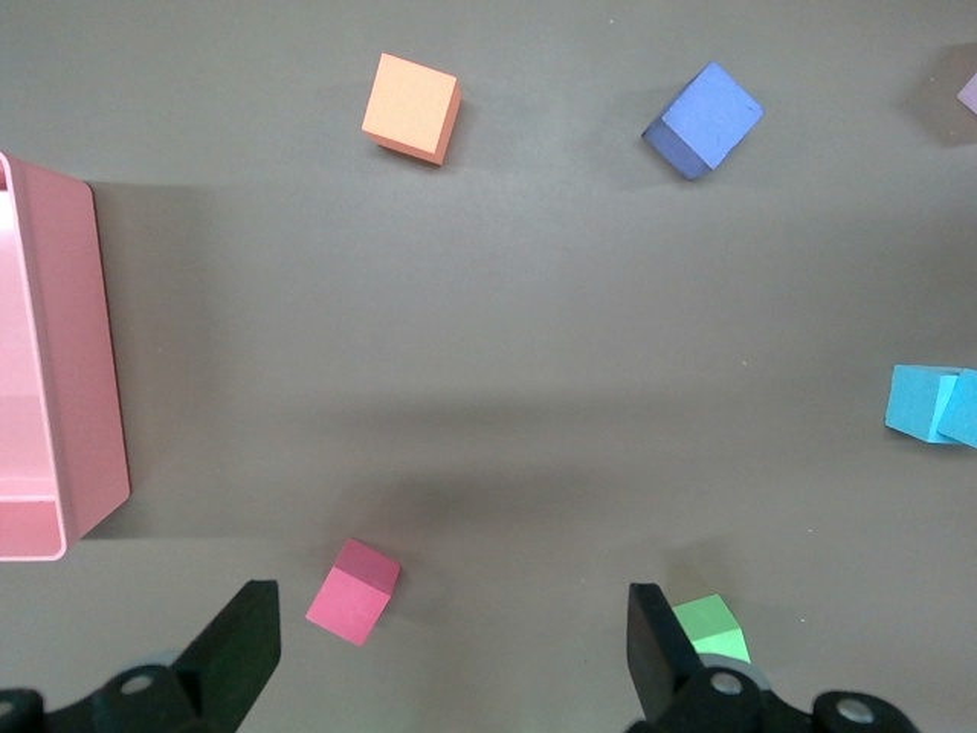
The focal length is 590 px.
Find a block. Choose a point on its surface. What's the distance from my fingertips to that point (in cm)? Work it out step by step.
Where the fingertips would meet: at (456, 596), depth: about 16.4 cm
Block: at (704, 122), depth: about 46.0 cm
Ahead = object depth - fingertip depth = 46.0 - 16.4 = 29.6 cm
Right of the fingertips: about 17.6 cm
Down from the fingertips: about -25.8 cm
Distance = sqrt(ahead^2 + right^2 + down^2) = sqrt(29.6^2 + 17.6^2 + (-25.8)^2) = 43.0 cm
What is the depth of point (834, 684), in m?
0.615
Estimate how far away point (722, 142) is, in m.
0.462
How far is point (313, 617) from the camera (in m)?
0.537
